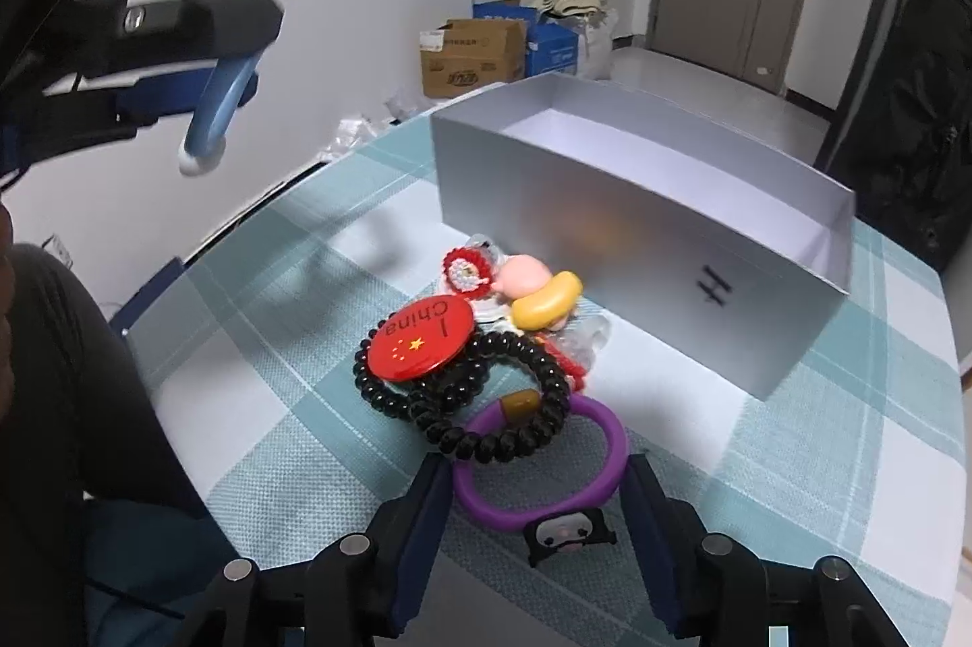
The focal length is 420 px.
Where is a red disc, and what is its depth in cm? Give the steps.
Position in the image: (427, 333)
Opposite edges: (367, 364), (472, 311)
Apparent span = sqrt((472 - 367)^2 + (364 - 311)^2) = 118 px
Actual span ≈ 4.1 cm
Depth = focal length * actual span / apparent span = 420 * 4.1 / 118 = 14.6 cm
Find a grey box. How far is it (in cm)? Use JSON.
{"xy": [705, 235], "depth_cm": 12.3}
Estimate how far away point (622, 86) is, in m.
1.451
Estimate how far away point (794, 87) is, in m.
1.606
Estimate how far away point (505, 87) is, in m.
0.185
